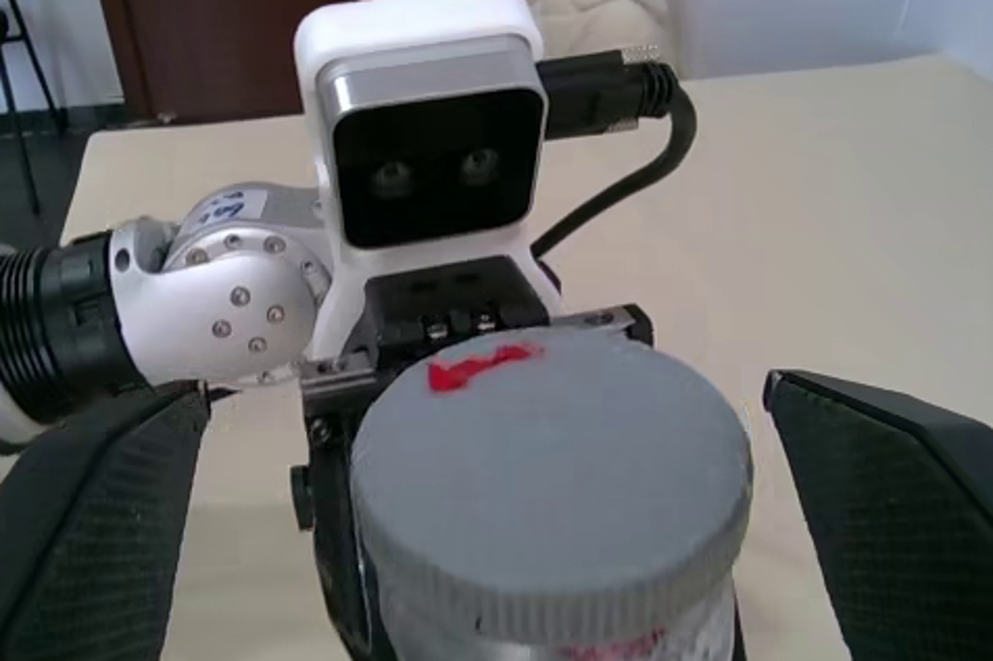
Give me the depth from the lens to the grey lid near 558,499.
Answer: 0.08 metres
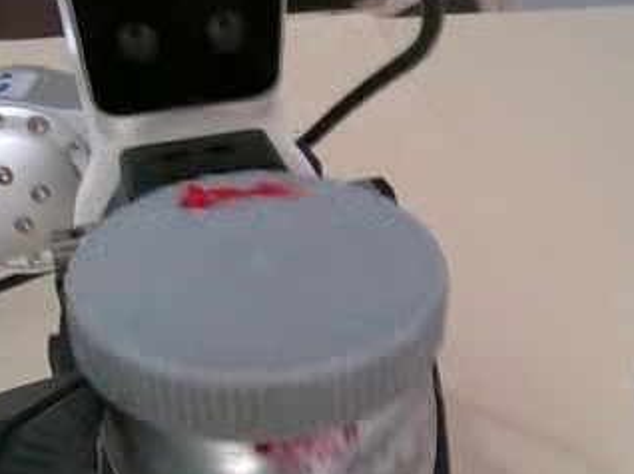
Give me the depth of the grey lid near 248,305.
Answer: 0.09 metres
